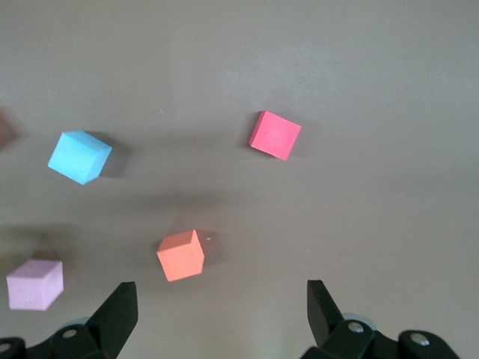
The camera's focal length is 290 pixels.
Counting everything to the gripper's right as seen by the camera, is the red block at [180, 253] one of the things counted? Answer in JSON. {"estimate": "no"}
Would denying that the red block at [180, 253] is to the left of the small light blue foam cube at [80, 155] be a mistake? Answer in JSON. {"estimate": "no"}
